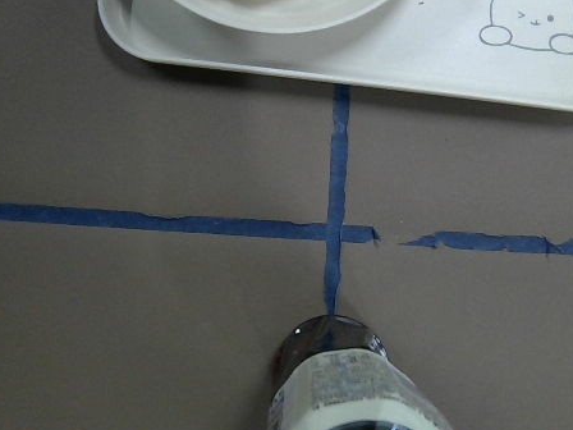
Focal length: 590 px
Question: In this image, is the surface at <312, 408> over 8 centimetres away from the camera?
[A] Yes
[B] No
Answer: A

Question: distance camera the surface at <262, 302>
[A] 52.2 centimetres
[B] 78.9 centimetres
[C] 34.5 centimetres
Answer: C

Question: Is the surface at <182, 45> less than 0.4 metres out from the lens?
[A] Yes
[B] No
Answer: A

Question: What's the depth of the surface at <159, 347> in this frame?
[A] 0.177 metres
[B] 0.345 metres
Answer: B

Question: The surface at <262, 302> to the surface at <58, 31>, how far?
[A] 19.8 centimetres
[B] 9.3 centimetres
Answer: A

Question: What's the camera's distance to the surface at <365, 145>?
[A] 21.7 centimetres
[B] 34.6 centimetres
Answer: B

